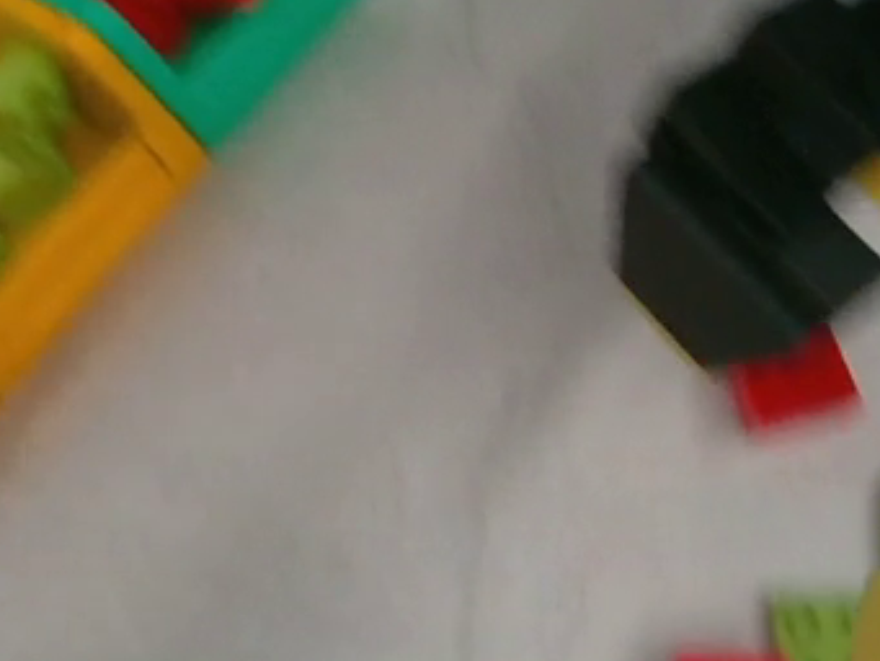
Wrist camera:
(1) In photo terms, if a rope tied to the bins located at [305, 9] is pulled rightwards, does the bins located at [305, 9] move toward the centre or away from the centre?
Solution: Toward the centre
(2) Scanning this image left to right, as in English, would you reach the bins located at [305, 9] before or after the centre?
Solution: Before
